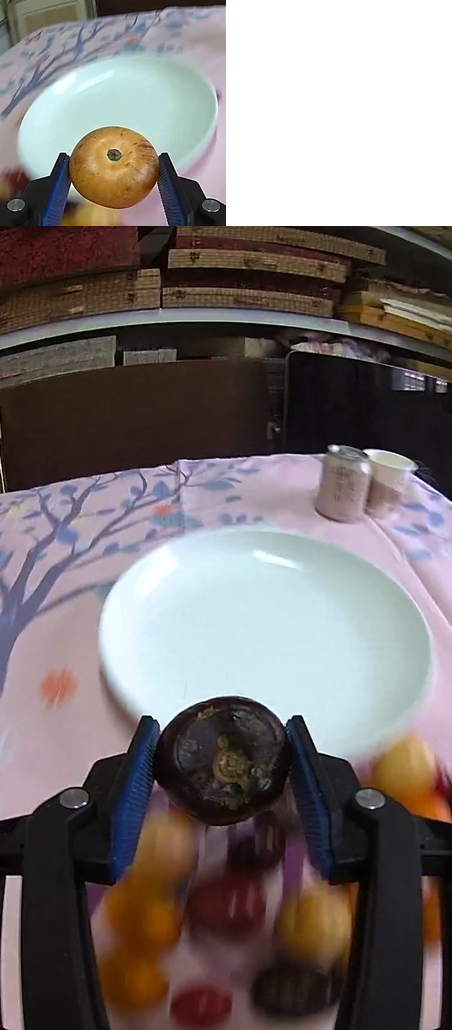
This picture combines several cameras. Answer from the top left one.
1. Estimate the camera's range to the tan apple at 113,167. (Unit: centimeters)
10.7
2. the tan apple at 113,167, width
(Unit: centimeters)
4.3
